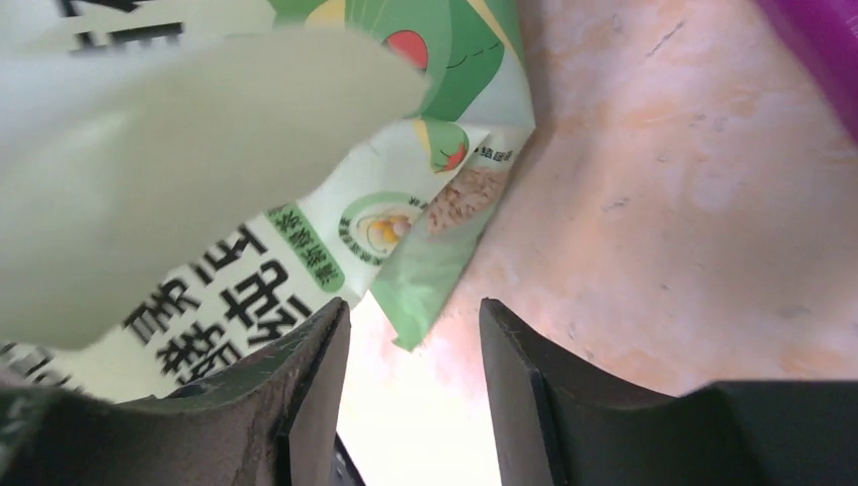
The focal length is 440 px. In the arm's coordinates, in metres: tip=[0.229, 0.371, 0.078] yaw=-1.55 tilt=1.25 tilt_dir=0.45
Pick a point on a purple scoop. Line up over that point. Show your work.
Purple scoop: pixel (814, 24)
Where the gripper would land: (533, 310)
Error right in the image ≈ 0.106 m
Error up in the image ≈ 0.059 m
Image right, in the arm's axes = (cos(yaw), sin(yaw)) = (cos(-1.55), sin(-1.55)) = (0.021, -1.000)
Image up, in the arm's axes = (-sin(yaw), cos(yaw)) = (1.000, 0.021)
Move = error right × image right + error up × image up = 0.106 × (0.021, -1.000) + 0.059 × (1.000, 0.021) = (0.061, -0.105) m
New position = tip + move = (0.229, 0.371) + (0.061, -0.105) = (0.290, 0.266) m
Length of the move = √(0.061² + (-0.105)²) = 0.121 m
Lined up to begin with (within 0.02 m)? 0.121 ≥ 0.02, so no
